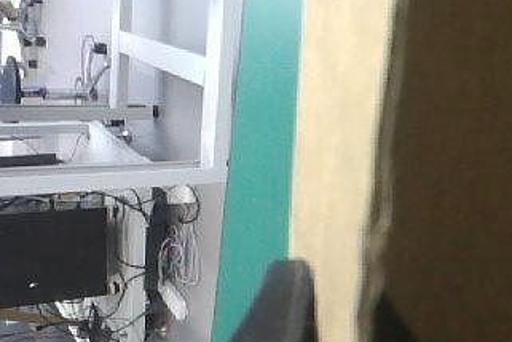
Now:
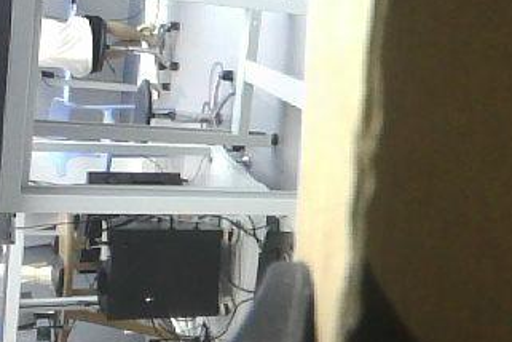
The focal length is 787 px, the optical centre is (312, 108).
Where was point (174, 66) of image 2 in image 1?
[40, 41]
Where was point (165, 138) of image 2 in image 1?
[37, 117]
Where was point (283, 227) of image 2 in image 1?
[170, 199]
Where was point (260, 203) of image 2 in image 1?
[145, 176]
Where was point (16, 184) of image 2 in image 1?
out of view
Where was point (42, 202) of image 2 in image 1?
out of view
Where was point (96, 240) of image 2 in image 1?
out of view
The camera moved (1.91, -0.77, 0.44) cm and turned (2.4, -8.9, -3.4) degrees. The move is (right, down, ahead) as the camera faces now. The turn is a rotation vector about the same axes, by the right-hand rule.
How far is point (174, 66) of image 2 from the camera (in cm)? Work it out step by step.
Same point in image 1: (40, 41)
Lens distortion: small
Without the rotation = (40, 41) rotated by (-2.4, 8.9, 3.4) degrees = (175, 64)
Disparity in y = 64 - 66 = -2 px, too small to triangulate
Estimated depth: about 533.6 cm
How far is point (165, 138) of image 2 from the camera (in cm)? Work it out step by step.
Same point in image 1: (37, 117)
Lens distortion: small
Without the rotation = (37, 117) rotated by (-2.4, 8.9, 3.4) degrees = (167, 137)
Disparity in x = 167 - 165 = 2 px, too small to triangulate
Estimated depth: about 363.4 cm
